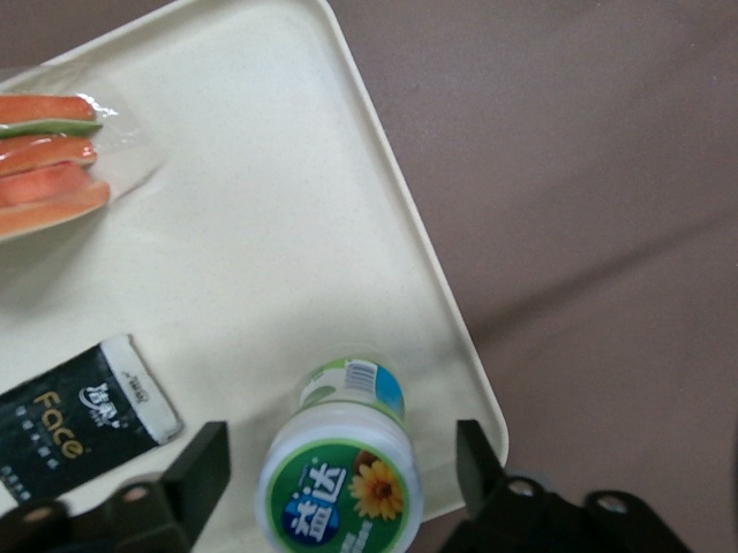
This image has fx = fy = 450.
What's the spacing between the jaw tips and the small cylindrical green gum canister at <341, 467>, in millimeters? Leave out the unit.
16
